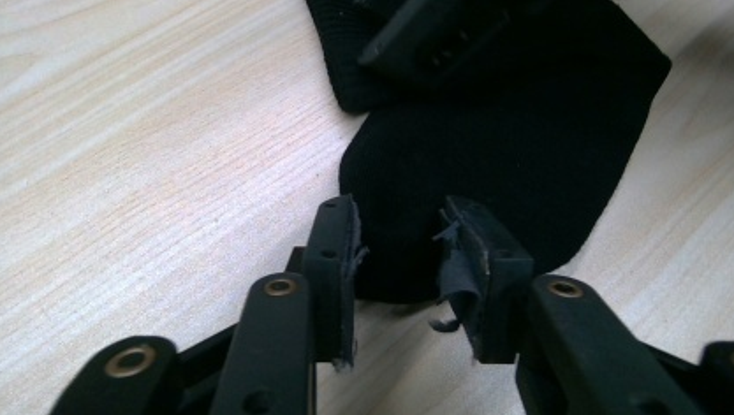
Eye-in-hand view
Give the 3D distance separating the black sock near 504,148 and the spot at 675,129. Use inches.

2.9 in.

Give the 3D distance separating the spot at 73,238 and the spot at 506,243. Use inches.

4.8 in.

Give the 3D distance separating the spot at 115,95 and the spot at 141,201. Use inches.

1.8 in.

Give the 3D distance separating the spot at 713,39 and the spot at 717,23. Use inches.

0.4 in.

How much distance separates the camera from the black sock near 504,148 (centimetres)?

11.6 cm.

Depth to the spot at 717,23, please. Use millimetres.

160 mm.

